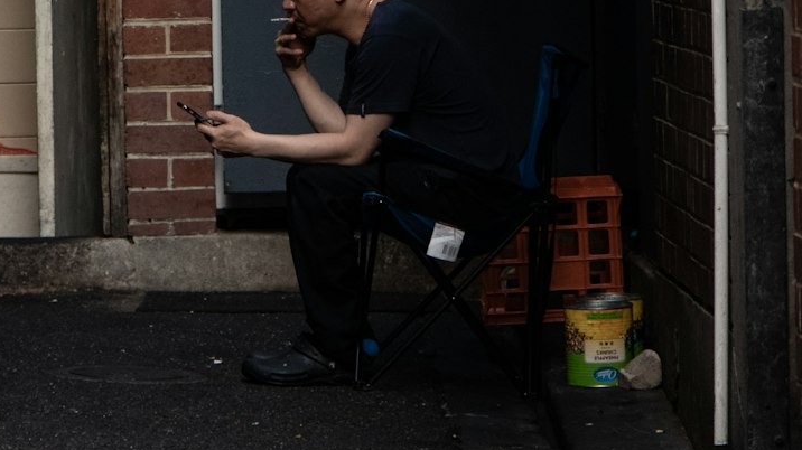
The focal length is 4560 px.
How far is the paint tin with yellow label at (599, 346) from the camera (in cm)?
1316.4
